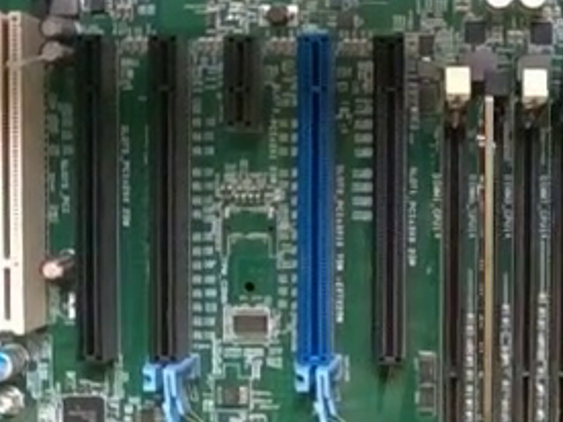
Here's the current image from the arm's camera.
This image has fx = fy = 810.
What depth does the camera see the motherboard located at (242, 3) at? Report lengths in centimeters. 23.3 centimeters
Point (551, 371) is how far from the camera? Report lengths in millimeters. 221 millimeters
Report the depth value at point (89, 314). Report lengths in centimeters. 23.6 centimeters
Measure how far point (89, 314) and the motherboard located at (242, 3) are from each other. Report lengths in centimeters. 9.7 centimeters
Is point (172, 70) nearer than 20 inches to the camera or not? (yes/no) Yes
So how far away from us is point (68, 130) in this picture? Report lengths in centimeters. 24.1 centimeters
